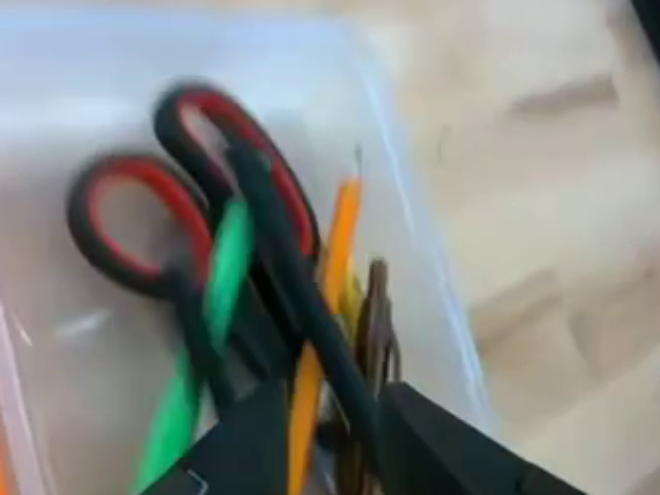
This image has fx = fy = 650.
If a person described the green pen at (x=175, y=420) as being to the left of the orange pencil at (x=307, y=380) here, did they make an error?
no

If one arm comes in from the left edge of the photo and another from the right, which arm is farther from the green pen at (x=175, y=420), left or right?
right

